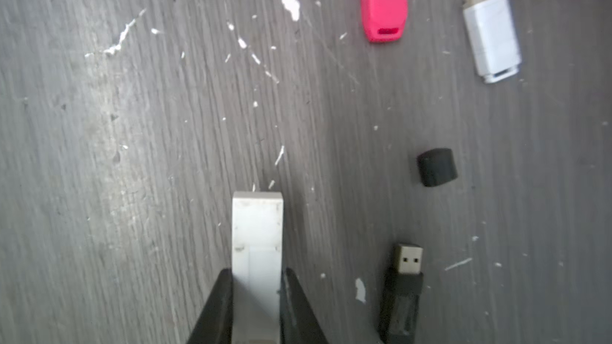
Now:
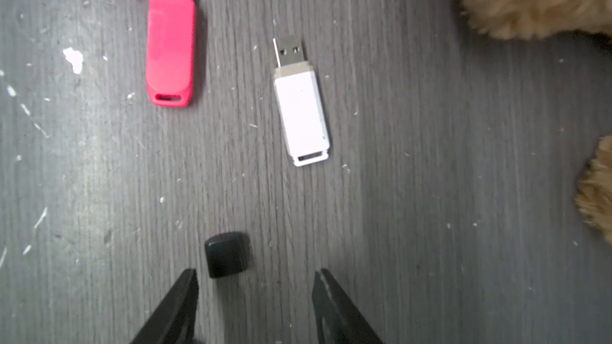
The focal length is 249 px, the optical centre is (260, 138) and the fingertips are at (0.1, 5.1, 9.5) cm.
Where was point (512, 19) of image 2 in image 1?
out of view
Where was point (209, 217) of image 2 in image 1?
[415, 138]
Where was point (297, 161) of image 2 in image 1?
[492, 78]
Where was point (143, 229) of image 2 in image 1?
[363, 155]
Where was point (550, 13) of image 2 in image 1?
out of view
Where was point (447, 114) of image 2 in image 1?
[603, 23]
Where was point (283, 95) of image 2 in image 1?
[481, 18]
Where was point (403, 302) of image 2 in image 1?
[570, 193]
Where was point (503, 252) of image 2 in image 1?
out of view
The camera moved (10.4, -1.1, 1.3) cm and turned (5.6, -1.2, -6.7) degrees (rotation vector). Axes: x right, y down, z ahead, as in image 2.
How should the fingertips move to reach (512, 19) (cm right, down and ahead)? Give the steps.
In image 1: out of view, so can't triangulate
Estimated depth ≈ 9.2 cm
Right of the camera ≈ 9.4 cm
Down from the camera ≈ -4.1 cm
Offset = (right, down, depth) - fingertips = (9.4, -4.1, 9.2) - (0.1, 5.1, 9.5) = (9.3, -9.2, -0.3) cm
Between the fingers? no
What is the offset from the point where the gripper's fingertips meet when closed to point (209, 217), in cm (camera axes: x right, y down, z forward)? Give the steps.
In image 1: (415, 138)
Lens distortion: small
Without the rotation = (415, 138) rotated by (-5.6, 1.2, 6.7) degrees = (421, 181)
Parallax in x = 421 - 209 = 212 px
Pixels from centre = 421 - 260 = 161 px
Depth = (focal length * move right - pixels from centre * move ahead) / parallax = (249 * 10.4 - 161 * 1.3) / 212 = (2589.6 - 209.3) / 212 = 2380.3 / 212 = 11.2 cm
Right of the camera ≈ -2.3 cm
Down from the camera ≈ 3.3 cm
Offset = (right, down, depth) - fingertips = (-2.3, 3.3, 11.2) - (0.1, 5.1, 9.5) = (-2.4, -1.8, 1.7) cm
Between the fingers? no
